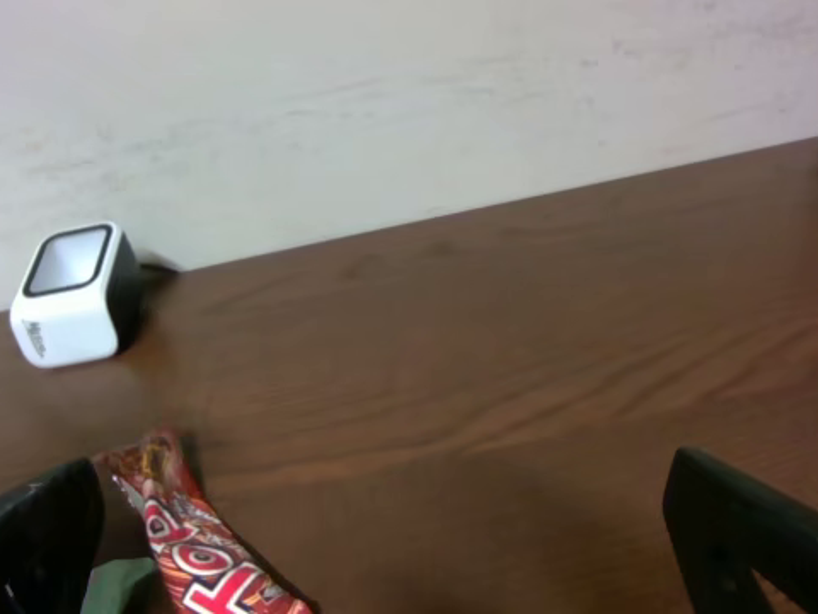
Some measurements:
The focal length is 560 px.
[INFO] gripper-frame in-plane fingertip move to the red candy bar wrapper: 2.9in to the left / 5.7in down
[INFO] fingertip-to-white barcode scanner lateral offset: 9.9in to the left
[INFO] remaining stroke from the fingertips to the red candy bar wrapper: 4.1in
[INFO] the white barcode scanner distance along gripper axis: 13.4in
